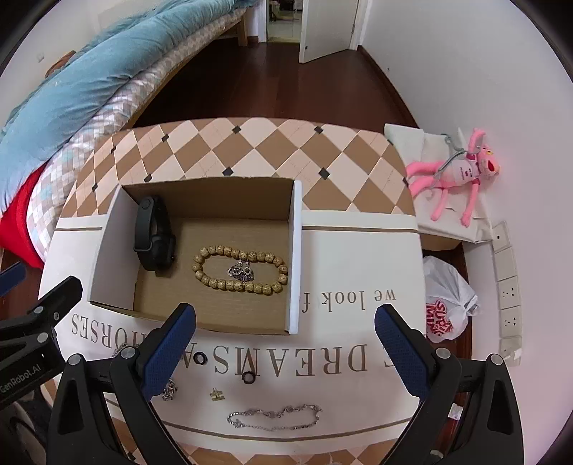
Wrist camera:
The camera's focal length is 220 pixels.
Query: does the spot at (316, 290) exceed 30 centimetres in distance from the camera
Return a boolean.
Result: False
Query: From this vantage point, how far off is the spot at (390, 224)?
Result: About 24.4 centimetres
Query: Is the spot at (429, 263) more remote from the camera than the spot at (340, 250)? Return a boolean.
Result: True
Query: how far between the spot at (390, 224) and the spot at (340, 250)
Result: About 7.7 centimetres
